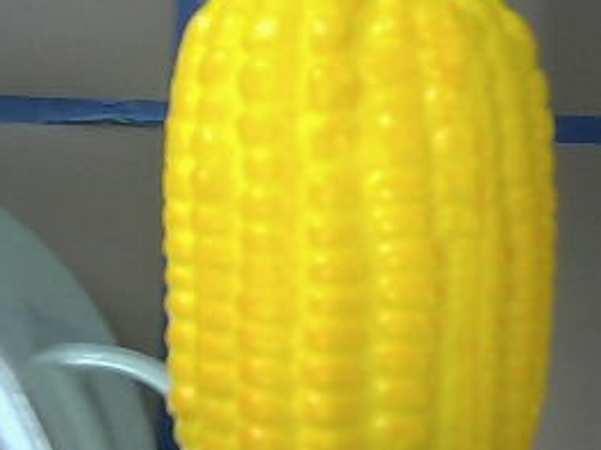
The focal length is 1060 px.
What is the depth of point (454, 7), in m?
0.132
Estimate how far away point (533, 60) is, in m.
0.139
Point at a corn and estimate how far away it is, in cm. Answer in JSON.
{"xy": [360, 180], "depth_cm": 12.4}
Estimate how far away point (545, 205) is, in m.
0.136
